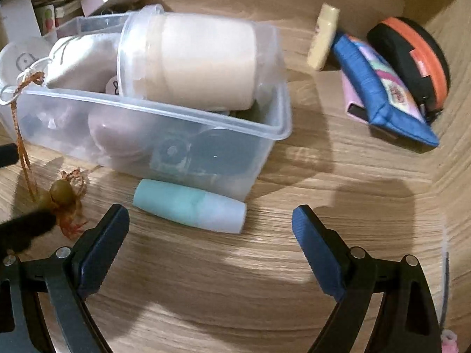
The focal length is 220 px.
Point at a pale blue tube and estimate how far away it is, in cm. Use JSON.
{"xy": [190, 206], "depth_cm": 12.7}
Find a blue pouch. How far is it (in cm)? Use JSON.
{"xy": [384, 89], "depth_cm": 15.5}
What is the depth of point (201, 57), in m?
0.092
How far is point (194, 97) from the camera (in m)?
0.102
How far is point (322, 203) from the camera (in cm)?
14.4
